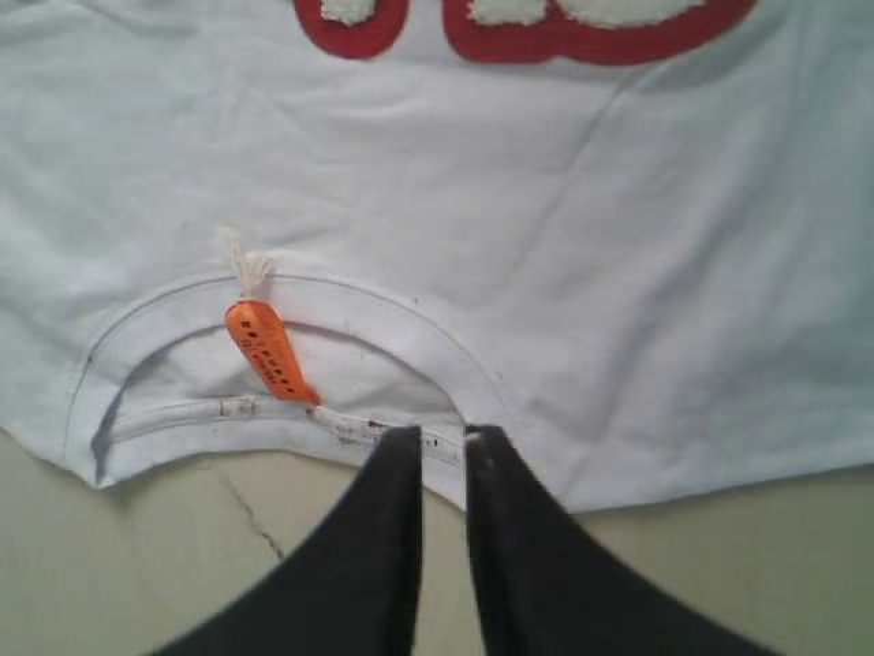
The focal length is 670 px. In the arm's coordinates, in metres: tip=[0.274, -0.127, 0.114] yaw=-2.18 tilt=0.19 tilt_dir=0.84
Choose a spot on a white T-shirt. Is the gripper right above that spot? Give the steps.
White T-shirt: at (546, 246)
Spot straight below the gripper: (507, 273)
Error right in the image ~ 0.013 m
Error up in the image ~ 0.010 m
Image right, in the arm's axes = (cos(yaw), sin(yaw)) = (cos(-2.18), sin(-2.18)) = (-0.572, -0.820)
Image up, in the arm's axes = (-sin(yaw), cos(yaw)) = (0.820, -0.572)
Move = error right * image right + error up * image up = 0.013 * (-0.572, -0.820) + 0.010 * (0.820, -0.572) = (0.001, -0.016) m
Goal = tip + move = (0.274, -0.127) + (0.001, -0.016) = (0.275, -0.143) m
Length of the move = sqrt(0.001**2 + (-0.016)**2) = 0.016 m
Lined up (within 0.02 m)? 0.016 < 0.02, so yes
